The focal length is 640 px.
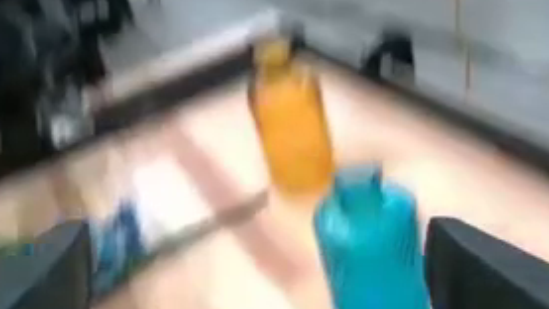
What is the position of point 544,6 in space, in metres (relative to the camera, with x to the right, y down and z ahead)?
(1.201, -0.668, 3.013)

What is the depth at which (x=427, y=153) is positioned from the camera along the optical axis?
59.6 centimetres

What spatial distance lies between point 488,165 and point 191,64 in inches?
17.77

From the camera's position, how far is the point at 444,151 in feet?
1.944

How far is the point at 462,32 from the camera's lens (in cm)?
297.7

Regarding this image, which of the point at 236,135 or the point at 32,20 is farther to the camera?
the point at 236,135

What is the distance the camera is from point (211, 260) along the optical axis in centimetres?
52.8

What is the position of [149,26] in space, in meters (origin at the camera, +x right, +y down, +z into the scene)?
(-0.815, -0.829, 4.065)

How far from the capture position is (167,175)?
661 millimetres

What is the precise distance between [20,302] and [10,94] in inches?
27.50

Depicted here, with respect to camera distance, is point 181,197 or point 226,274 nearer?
point 226,274

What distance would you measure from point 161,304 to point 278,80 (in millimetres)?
210

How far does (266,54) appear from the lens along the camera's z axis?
21.86 inches

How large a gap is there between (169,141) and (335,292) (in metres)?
0.362

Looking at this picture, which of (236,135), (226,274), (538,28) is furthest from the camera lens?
(538,28)

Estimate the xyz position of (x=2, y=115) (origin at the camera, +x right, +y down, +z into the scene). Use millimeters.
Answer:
(-318, -45, 715)

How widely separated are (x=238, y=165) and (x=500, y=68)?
2.226 meters

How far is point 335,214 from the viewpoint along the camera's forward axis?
39.6cm

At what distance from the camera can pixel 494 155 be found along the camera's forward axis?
1.871 feet

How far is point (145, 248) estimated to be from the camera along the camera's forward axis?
1.818 ft

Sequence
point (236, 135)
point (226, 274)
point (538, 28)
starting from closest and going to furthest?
point (226, 274) → point (236, 135) → point (538, 28)

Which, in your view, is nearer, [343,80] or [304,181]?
[304,181]

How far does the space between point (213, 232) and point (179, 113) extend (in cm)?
26.1
